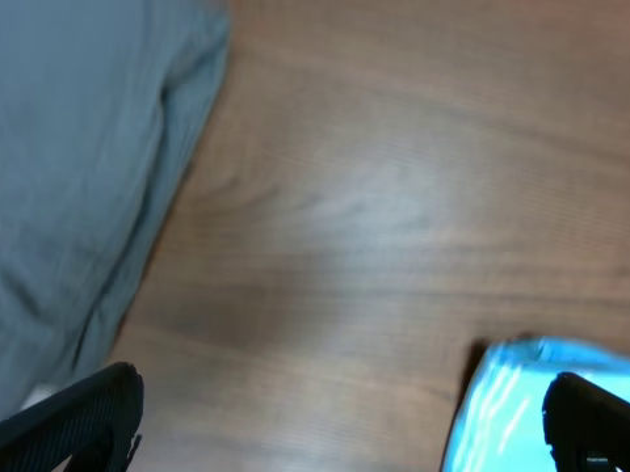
In the image from the wrist camera, what shift lines the gripper up on the fabric at pixel column 72, row 83?
Left 0.13 m, up 0.05 m
How far must you still advance to be level with the fabric at pixel column 72, row 83?
0.15 m
